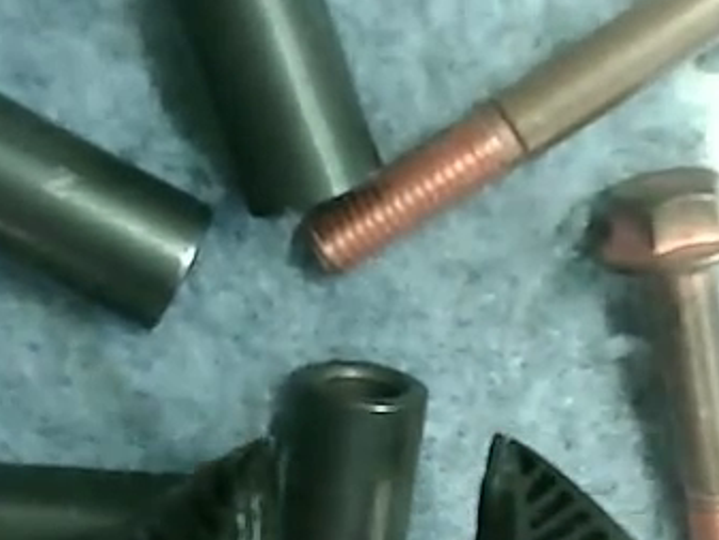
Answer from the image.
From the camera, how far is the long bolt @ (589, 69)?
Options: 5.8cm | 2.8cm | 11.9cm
11.9cm
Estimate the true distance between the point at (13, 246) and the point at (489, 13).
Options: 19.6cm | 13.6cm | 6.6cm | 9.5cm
6.6cm
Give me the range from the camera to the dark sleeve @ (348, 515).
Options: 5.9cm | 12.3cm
12.3cm
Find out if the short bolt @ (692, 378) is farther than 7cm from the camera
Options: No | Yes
Yes
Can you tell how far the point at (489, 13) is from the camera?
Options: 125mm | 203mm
125mm
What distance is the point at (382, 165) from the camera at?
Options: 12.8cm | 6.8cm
12.8cm
